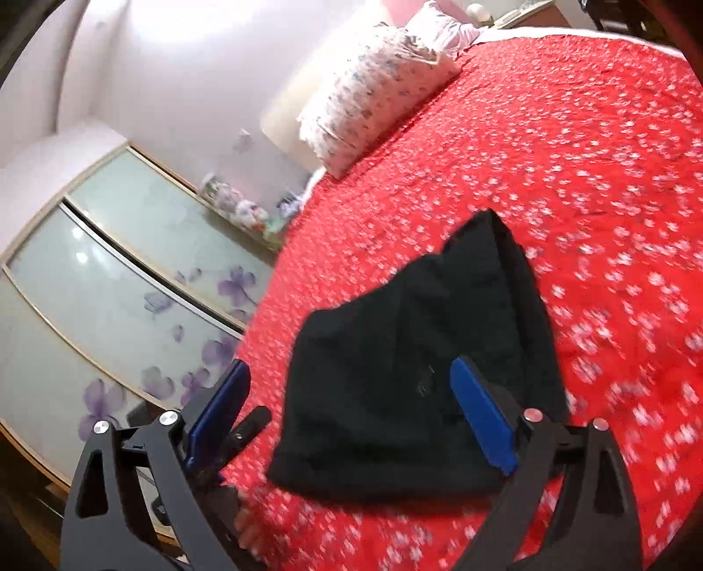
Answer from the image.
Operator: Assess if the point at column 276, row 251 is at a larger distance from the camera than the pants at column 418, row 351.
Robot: yes
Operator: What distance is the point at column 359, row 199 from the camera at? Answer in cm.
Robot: 74.3 centimetres or so.
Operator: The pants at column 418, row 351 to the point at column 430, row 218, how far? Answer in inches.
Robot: roughly 9.4 inches
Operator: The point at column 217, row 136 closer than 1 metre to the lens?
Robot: no
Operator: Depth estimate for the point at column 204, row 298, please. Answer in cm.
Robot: About 176.5 centimetres from the camera.
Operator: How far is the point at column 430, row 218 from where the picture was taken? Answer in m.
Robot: It's about 0.380 metres away.
